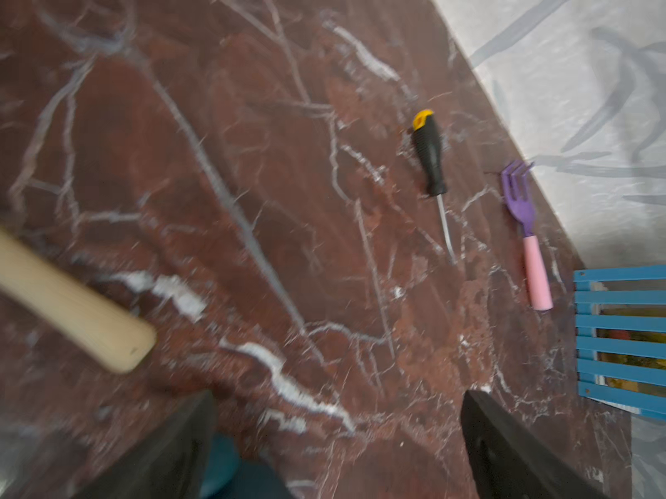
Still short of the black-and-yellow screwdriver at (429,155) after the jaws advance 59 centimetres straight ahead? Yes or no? no
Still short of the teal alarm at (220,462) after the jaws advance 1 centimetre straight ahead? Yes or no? yes
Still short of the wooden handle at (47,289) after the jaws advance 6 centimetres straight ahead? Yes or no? no
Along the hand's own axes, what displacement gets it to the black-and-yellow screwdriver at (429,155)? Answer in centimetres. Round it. right 10 centimetres, then up 4 centimetres, then forward 25 centimetres
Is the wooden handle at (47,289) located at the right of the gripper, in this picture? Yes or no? no
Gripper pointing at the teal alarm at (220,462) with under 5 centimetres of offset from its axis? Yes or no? no
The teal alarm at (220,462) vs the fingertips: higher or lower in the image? lower
